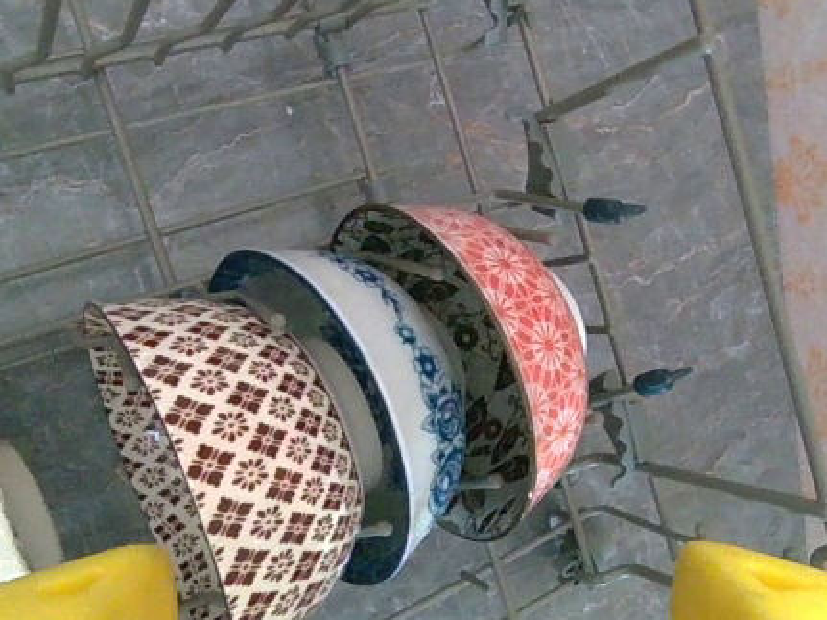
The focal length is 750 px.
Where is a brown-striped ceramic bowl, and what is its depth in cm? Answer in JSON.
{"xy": [229, 432], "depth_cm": 17.6}
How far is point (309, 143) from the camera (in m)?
0.33
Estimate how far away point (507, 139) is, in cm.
37.5
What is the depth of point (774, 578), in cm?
8.0
